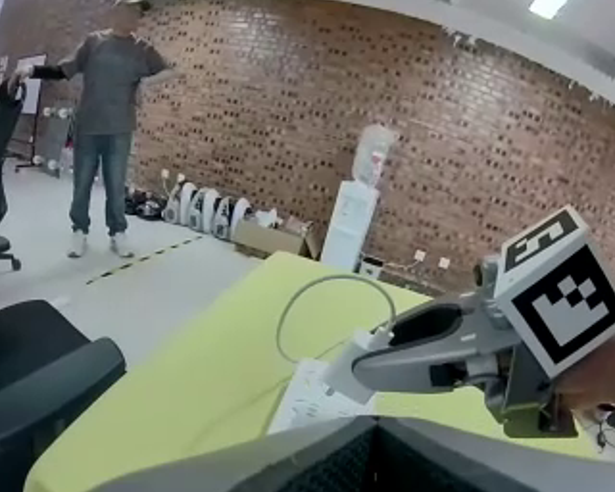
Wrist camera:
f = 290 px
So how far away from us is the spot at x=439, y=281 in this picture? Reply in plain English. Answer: The depth of the spot at x=439, y=281 is 8.3 ft.
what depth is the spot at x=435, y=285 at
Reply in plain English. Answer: The camera sees the spot at x=435, y=285 at a depth of 8.4 ft.
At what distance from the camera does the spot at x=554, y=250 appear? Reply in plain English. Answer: The estimated depth of the spot at x=554, y=250 from the camera is 0.4 ft.
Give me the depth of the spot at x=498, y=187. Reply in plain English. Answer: The estimated depth of the spot at x=498, y=187 from the camera is 7.2 ft.
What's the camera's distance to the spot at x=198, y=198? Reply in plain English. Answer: The spot at x=198, y=198 appears at a camera distance of 9.0 ft.
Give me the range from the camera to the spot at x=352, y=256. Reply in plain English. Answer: The distance from the camera to the spot at x=352, y=256 is 7.9 ft.
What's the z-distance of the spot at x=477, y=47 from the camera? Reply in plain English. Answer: From the lens, the spot at x=477, y=47 is about 6.5 ft away.
